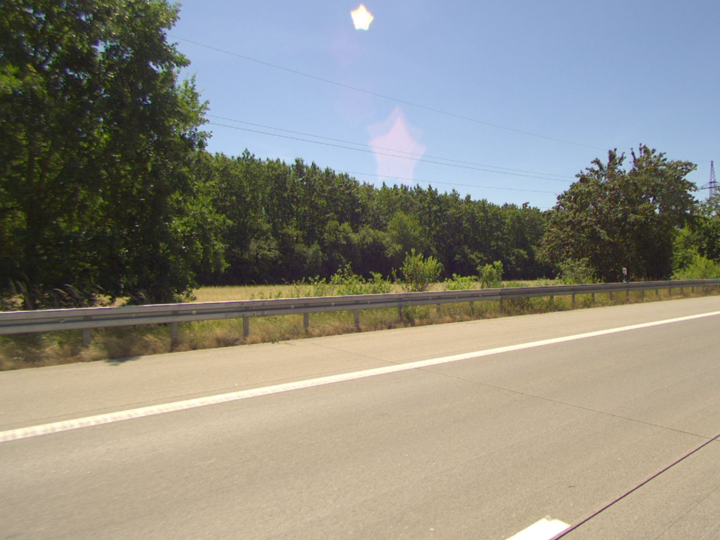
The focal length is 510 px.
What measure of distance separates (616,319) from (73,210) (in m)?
15.9

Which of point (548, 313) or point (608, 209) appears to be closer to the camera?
point (548, 313)

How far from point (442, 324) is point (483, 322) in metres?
1.17

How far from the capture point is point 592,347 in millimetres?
8518

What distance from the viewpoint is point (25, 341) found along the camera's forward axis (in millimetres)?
8050

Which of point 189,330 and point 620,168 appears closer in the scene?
point 189,330

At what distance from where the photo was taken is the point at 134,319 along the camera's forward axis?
8.56 meters

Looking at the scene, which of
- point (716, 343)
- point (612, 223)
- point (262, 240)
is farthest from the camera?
point (262, 240)

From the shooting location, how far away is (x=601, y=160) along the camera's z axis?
97.5ft

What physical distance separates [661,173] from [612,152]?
12.7ft

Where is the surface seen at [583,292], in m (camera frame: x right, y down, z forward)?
(8.03, 0.77, 18.18)

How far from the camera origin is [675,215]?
104 ft

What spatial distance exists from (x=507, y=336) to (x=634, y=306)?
28.3ft

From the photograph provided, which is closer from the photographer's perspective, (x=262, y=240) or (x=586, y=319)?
(x=586, y=319)

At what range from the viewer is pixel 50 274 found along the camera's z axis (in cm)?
1359

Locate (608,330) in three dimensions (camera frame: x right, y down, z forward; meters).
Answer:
(5.22, 1.23, 10.62)

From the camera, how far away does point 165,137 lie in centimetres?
1251

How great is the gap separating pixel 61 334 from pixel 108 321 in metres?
0.85

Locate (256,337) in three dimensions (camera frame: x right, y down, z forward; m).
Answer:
(-1.86, 1.17, 9.41)

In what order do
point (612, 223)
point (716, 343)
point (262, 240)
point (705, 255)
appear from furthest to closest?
point (262, 240)
point (705, 255)
point (612, 223)
point (716, 343)

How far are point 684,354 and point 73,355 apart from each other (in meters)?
9.37

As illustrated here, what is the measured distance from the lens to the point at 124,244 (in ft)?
46.9

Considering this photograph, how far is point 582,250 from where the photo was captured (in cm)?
3028
